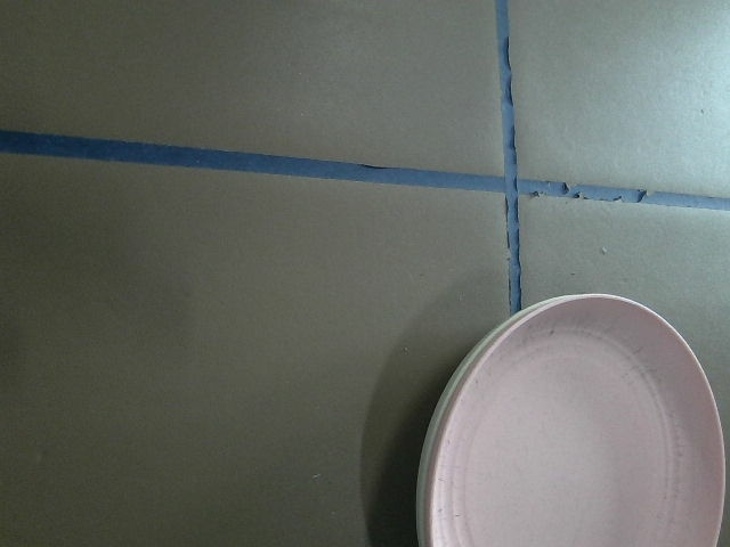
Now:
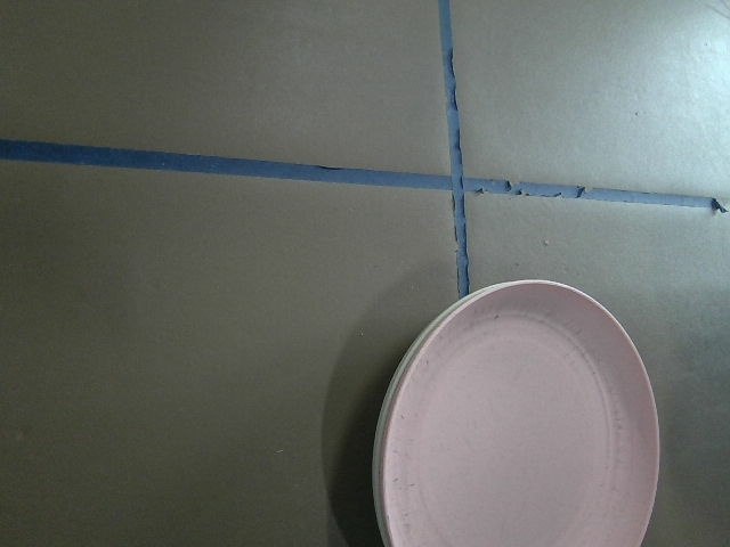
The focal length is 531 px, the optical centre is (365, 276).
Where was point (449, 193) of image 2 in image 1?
[503, 195]
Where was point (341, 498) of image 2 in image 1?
[381, 527]
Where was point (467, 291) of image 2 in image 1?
[519, 303]
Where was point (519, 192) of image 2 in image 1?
[576, 195]
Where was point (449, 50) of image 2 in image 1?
[506, 39]
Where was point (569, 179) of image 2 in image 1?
[630, 182]
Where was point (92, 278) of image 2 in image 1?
[120, 285]
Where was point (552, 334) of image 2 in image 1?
[611, 352]
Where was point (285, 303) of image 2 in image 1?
[325, 314]
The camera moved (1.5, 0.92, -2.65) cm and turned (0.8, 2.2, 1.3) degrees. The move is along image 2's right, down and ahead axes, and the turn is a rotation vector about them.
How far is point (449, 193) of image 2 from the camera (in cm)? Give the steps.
In image 1: (503, 195)
Lens distortion: small
Without the rotation = (503, 195) rotated by (-0.8, -2.2, -1.3) degrees = (479, 200)
Disparity in x = 479 - 449 = 30 px
Pixels from centre = 479 - 365 = 114 px
Depth = (focal length * move right - pixels from centre * move ahead) / disparity = (531 * 1.5 - 114 * (-2.65)) / 30 = (796.5 - (-302.1)) / 30 = 1098.6 / 30 = 36.6 cm
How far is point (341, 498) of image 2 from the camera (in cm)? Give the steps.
In image 1: (381, 527)
Lens distortion: small
Without the rotation = (381, 527) rotated by (-0.8, -2.2, -1.3) degrees = (366, 536)
Disparity in y = 536 - 498 = 38 px
Pixels from centre = 536 - 276 = 260 px
Depth = (focal length * move down - pixels from centre * move ahead) / disparity = (531 * 0.92 - 260 * (-2.65)) / 38 = (488.52 - (-689)) / 38 = 1177.52 / 38 = 31.0 cm
